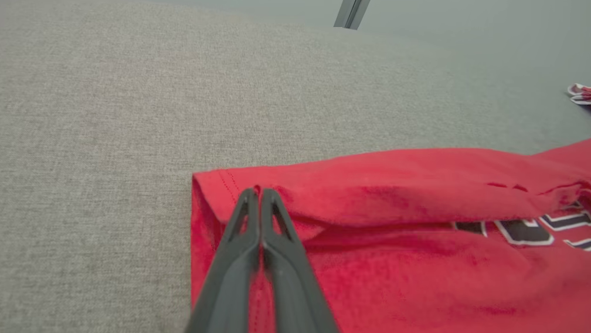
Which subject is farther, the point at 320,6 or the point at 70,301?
the point at 320,6

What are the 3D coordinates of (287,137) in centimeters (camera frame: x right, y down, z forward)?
(-0.6, -2.0, 20.2)

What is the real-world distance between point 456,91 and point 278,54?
18.9 cm

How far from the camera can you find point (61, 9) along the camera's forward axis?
25.9cm

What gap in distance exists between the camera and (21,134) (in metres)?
0.150

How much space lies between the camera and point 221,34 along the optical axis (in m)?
0.284

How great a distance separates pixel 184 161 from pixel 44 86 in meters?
0.119

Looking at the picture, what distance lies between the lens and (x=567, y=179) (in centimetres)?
21.4

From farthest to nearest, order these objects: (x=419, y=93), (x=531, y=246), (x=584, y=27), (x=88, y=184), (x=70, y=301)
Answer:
1. (x=584, y=27)
2. (x=419, y=93)
3. (x=531, y=246)
4. (x=88, y=184)
5. (x=70, y=301)

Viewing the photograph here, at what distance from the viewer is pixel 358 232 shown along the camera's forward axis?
15.2cm

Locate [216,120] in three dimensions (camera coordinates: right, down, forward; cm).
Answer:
(-5.5, -3.2, 19.5)

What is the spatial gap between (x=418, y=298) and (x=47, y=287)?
167mm

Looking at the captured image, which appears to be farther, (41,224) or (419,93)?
(419,93)

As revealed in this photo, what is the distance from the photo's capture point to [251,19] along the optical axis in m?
0.340

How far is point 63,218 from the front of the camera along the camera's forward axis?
129 millimetres

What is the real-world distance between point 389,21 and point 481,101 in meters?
0.453

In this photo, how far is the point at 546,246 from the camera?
7.34 inches

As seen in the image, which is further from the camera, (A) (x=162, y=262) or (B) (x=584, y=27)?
(B) (x=584, y=27)

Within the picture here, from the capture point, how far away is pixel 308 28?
35.3 cm

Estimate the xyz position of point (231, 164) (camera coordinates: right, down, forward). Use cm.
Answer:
(-3.9, -0.1, 17.5)

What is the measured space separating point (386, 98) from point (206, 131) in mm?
164

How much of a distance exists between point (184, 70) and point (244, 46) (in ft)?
0.248

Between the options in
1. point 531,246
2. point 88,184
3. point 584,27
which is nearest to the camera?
point 88,184
